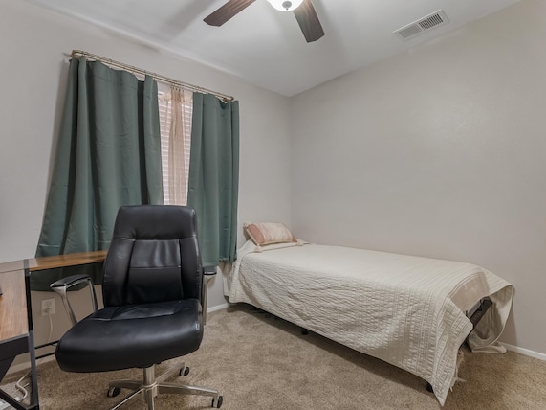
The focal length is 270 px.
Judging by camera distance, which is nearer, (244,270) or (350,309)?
(350,309)

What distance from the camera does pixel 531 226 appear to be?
1897mm

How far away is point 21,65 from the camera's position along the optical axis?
185cm

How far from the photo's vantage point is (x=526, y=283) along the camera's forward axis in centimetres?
192

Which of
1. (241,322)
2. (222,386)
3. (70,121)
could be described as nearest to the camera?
(222,386)

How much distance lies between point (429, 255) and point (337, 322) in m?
1.11

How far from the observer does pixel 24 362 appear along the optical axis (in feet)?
6.14

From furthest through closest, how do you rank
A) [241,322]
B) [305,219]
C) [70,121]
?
[305,219] → [241,322] → [70,121]

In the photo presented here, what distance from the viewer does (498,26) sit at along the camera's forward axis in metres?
2.02

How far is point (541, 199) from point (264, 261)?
2.11 metres

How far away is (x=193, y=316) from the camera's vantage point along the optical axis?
139 cm

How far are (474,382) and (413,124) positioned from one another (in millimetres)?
1987

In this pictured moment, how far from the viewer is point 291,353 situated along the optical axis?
202 centimetres

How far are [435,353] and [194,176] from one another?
2227 mm

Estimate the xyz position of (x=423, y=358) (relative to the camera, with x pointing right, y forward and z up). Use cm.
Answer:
(84, 151, -85)

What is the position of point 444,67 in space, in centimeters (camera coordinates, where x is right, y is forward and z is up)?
(144, 228, 116)

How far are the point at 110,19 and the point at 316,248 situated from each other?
265 cm

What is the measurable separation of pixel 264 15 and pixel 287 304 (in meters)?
2.25

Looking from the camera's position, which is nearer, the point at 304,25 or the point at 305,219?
the point at 304,25

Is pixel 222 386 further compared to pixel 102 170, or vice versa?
pixel 102 170

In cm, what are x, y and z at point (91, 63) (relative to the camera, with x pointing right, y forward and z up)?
(-133, 202, 104)

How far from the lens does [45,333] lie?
75.9 inches

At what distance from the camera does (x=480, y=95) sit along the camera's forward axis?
2.10 metres
